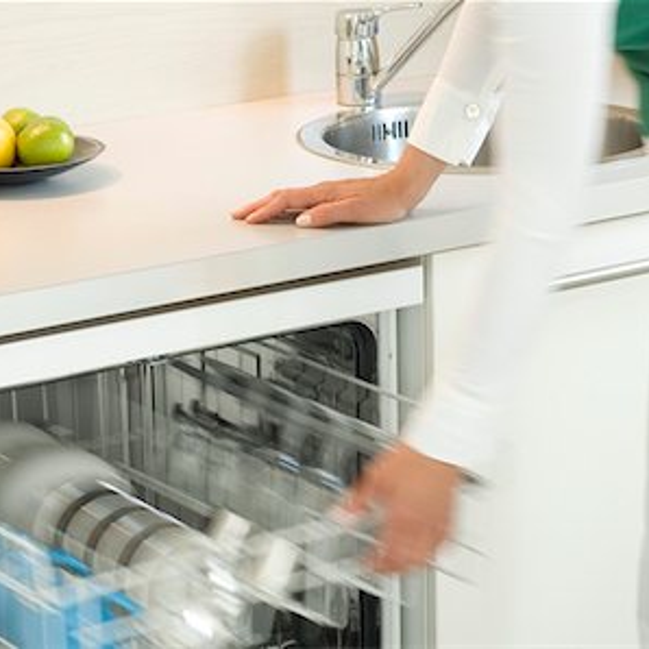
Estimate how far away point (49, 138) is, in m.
3.252
